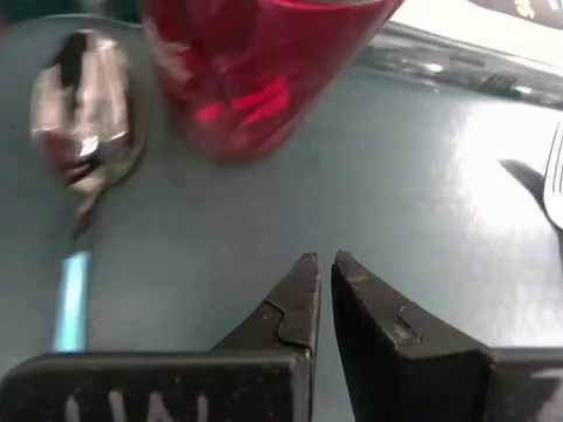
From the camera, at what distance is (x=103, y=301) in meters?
0.15

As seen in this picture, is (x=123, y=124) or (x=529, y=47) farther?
(x=529, y=47)

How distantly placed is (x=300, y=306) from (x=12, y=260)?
13.0 cm

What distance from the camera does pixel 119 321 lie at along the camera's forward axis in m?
0.15

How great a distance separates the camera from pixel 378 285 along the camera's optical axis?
0.08m

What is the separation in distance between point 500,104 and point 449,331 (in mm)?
226

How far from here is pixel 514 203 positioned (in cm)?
21.6

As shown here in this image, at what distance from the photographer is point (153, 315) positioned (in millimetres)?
152

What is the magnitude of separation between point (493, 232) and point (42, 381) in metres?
0.22

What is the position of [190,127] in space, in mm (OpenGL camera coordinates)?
(-39, 36, -167)

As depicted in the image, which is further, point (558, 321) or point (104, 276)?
point (558, 321)

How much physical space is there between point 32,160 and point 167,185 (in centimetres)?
5.5

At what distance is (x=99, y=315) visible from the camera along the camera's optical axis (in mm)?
148

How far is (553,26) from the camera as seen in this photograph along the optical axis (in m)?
0.26

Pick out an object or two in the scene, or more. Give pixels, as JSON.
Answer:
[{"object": "cup", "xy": [253, 59]}]

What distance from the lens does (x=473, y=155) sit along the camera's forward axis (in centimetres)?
22.0

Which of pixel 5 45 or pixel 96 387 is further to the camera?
pixel 5 45

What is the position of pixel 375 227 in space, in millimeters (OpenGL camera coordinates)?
(47, -8, -188)
